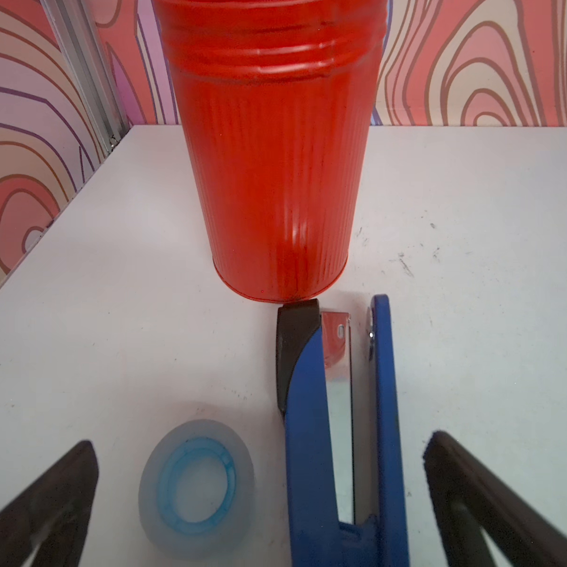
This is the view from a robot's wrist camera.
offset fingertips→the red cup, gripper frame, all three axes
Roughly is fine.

The fingertips need to go 10 millimetres to the right, 101 millimetres up and 77 millimetres forward.

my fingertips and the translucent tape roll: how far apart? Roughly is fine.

About 72 millimetres straight-line.

